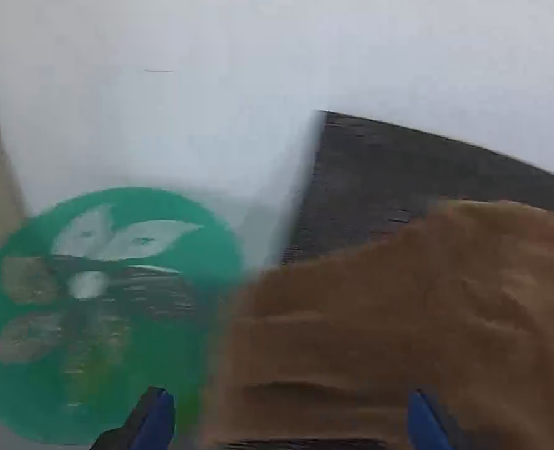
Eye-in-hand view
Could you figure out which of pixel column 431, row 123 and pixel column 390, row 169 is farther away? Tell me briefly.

It's pixel column 431, row 123.

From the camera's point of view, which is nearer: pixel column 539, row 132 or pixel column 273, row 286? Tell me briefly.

That's pixel column 273, row 286.

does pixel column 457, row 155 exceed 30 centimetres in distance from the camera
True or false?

true

